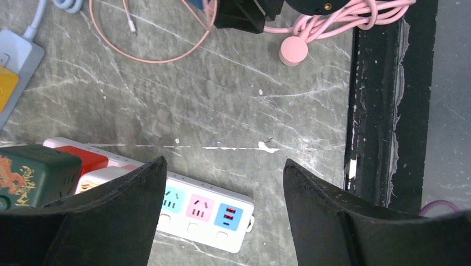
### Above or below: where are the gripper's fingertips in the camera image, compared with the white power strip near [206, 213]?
Above.

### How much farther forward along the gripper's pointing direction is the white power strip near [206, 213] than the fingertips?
4.4 cm.

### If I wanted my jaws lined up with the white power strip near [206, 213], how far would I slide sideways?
3.3 cm left.

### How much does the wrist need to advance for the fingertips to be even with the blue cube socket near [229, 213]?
4.4 cm.

